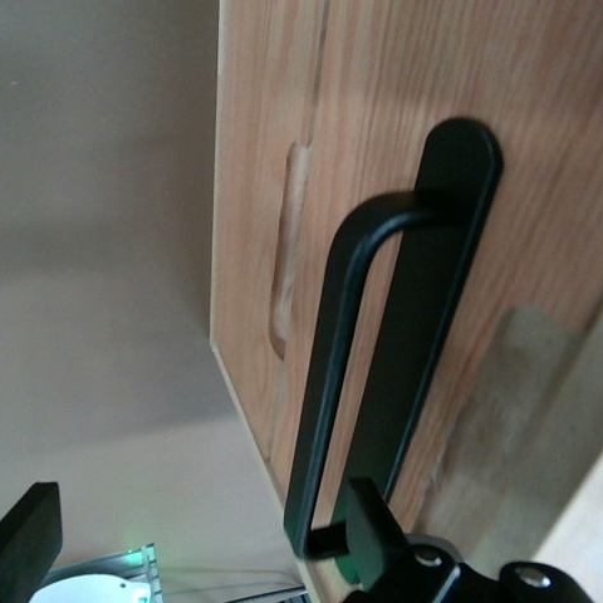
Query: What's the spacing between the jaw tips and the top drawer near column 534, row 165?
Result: roughly 12.9 cm
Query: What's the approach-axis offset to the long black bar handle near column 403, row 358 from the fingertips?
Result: roughly 0.5 cm
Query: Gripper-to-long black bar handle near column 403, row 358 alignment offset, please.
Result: 6.8 cm to the right, 3.5 cm up
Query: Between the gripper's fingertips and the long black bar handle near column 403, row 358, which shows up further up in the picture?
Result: the long black bar handle near column 403, row 358
